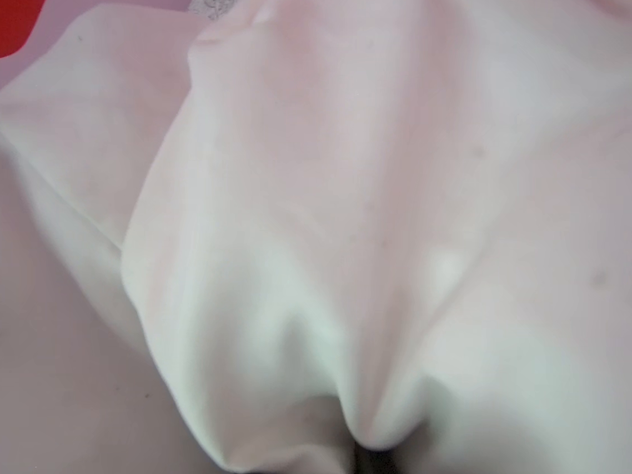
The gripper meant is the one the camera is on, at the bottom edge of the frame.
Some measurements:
claw alignment to the cloth at (438, 224) ... 0.023 m to the right / 0.059 m up
the cloth at (438, 224) z-depth ... 0.068 m
